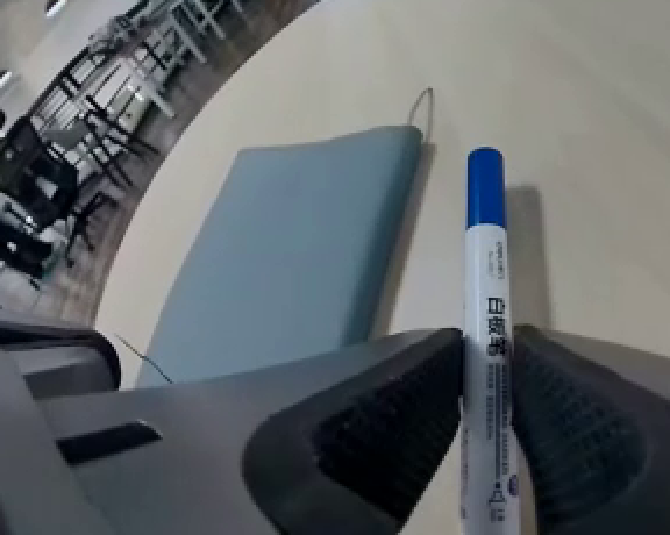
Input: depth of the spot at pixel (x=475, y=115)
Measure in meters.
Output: 0.174 meters
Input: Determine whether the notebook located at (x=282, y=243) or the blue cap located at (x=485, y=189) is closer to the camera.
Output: the blue cap
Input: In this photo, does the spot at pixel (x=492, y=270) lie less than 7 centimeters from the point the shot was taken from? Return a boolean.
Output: false
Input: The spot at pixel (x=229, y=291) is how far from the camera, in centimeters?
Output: 21.2 centimeters
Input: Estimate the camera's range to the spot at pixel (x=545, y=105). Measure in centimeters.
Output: 14.7 centimeters
